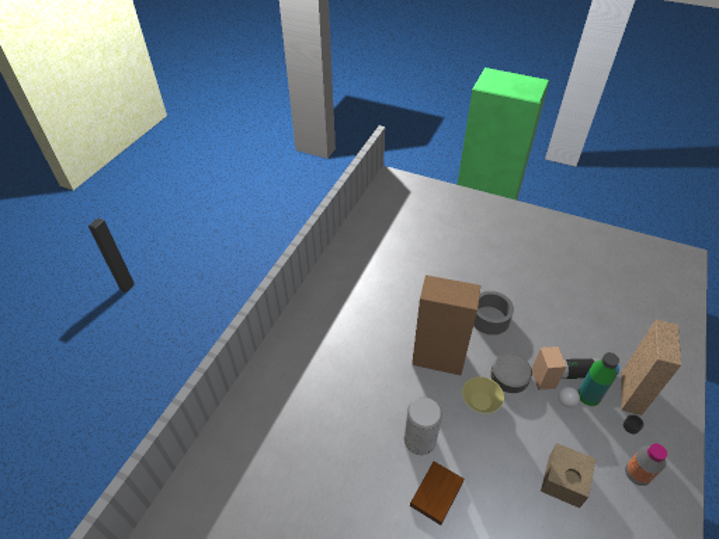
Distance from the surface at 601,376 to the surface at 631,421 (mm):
137 millimetres
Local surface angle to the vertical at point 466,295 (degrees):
90 deg
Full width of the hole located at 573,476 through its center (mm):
30 millimetres
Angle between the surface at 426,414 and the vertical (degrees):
90 deg
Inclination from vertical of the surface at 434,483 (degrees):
90 deg
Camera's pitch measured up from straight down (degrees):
43 deg
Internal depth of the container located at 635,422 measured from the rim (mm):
16 millimetres
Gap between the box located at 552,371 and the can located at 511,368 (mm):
11 millimetres
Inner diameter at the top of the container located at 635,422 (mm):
31 millimetres
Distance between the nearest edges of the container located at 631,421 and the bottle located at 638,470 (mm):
57 millimetres
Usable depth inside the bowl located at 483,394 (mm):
26 millimetres
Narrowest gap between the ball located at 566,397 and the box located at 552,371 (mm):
15 millimetres
